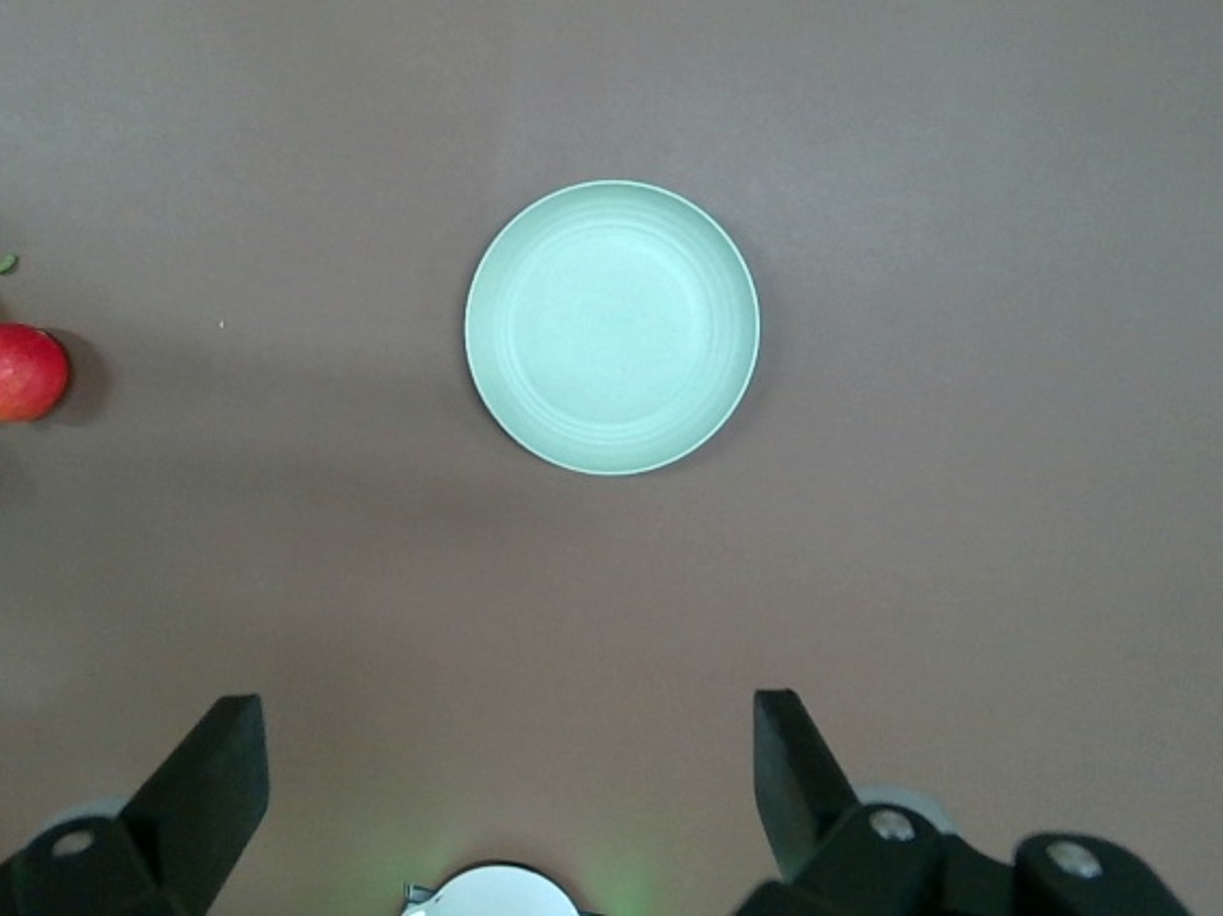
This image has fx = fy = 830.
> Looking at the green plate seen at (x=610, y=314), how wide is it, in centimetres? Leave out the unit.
22.2
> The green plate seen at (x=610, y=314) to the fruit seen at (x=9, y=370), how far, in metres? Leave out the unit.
0.454
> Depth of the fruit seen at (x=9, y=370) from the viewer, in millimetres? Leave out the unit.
616
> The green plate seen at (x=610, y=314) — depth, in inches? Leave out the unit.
25.4
